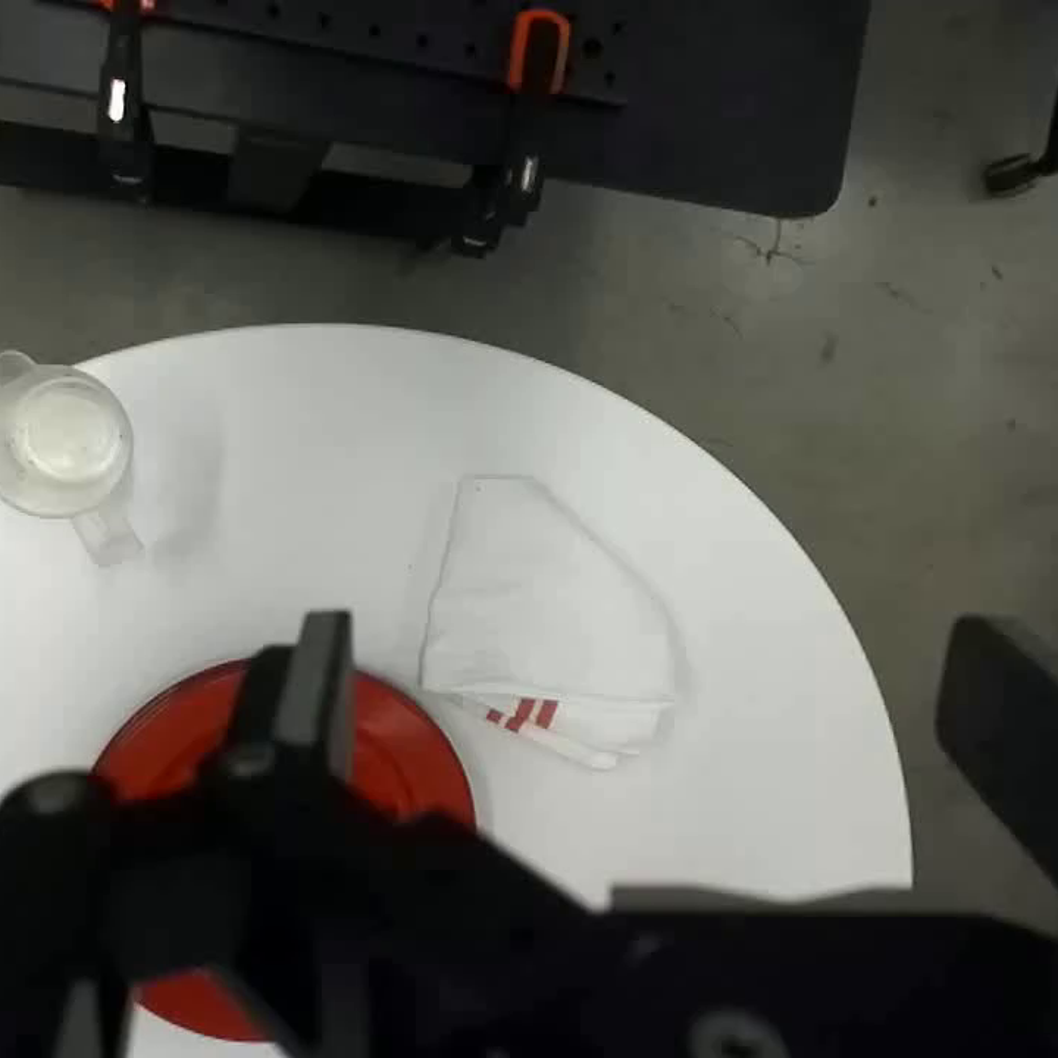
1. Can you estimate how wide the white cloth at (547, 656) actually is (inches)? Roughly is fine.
Approx. 7 inches.
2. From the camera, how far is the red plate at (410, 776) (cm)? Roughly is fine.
Approx. 72 centimeters.
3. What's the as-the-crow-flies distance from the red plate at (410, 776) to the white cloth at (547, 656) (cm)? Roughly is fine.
Approx. 13 centimeters.
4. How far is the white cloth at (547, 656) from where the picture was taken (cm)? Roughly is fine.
Approx. 75 centimeters.
